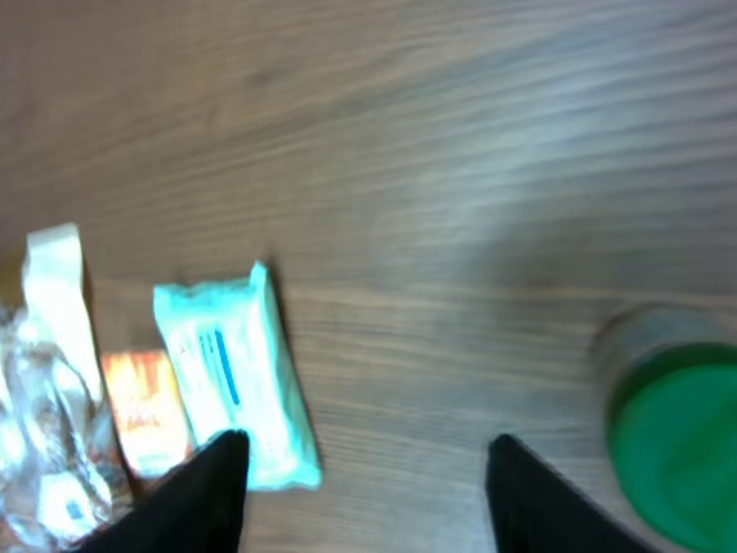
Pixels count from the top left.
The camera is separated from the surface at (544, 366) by 24.8 centimetres.
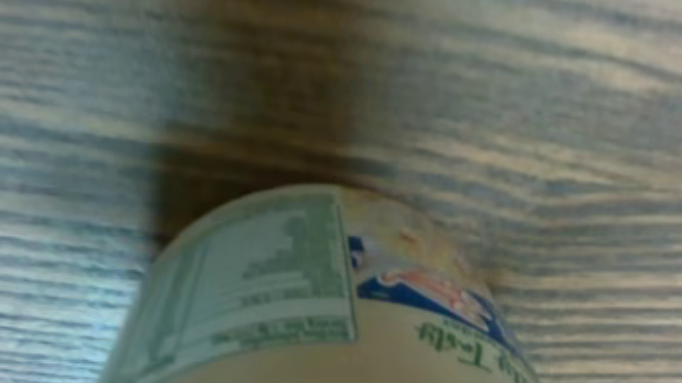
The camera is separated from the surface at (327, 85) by 10.5 centimetres.
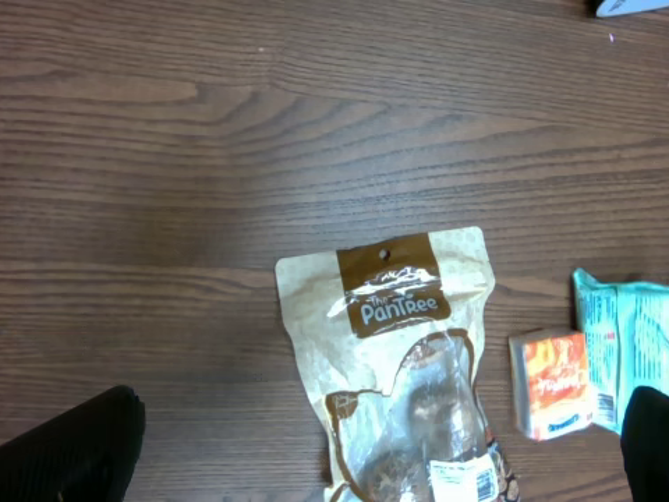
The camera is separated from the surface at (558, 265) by 34.2 centimetres.
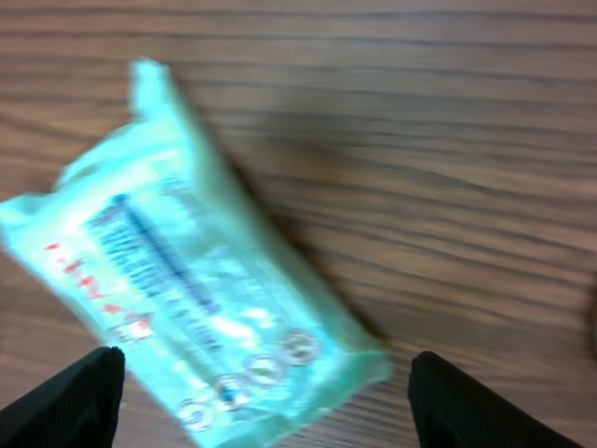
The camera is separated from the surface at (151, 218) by 12.2 centimetres.
